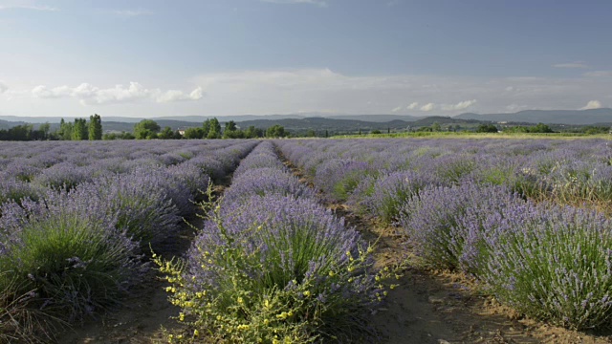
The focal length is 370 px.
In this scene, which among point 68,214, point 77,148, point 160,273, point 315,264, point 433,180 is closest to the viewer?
point 315,264

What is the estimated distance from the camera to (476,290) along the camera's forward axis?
8.98ft

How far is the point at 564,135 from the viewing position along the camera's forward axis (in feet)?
98.2

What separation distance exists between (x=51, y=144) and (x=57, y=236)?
21.9m

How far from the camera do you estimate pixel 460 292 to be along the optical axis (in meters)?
2.79

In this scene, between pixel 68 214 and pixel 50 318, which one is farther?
pixel 68 214

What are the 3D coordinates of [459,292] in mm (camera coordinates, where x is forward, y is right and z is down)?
(2787, 1163, 917)

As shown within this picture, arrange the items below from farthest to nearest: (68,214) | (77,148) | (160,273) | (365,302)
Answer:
(77,148) > (160,273) > (68,214) > (365,302)

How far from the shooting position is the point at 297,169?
12719mm

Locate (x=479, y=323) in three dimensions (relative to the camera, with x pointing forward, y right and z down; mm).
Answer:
(2355, 1112, 971)

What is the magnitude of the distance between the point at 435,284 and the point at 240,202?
6.67 feet

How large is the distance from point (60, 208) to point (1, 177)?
11.1ft

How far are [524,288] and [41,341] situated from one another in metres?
2.85

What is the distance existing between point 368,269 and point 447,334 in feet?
2.00

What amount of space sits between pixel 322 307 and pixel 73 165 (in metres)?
7.82

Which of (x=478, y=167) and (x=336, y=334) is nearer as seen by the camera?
(x=336, y=334)

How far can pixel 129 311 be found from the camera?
101 inches

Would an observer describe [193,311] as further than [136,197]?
No

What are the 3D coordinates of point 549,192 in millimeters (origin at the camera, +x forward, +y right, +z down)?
(4812, 3186, 269)

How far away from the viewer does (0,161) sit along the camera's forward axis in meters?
9.66

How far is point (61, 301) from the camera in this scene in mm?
2307

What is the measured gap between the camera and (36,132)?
6444cm

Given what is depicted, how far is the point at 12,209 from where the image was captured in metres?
2.71
